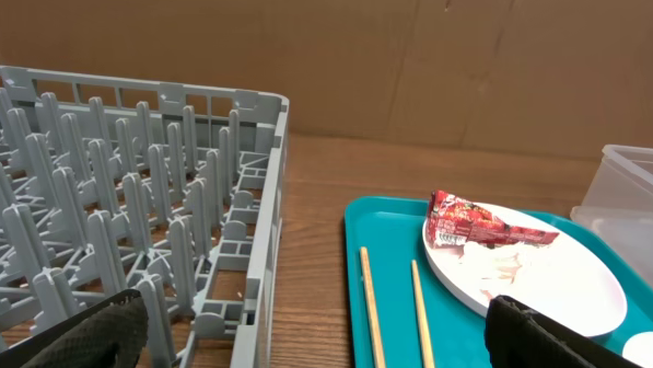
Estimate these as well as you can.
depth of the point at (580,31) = 0.551 m
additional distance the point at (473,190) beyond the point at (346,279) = 0.184 m
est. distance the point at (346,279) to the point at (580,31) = 0.540 m
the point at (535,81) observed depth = 0.590 m
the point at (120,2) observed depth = 0.495 m
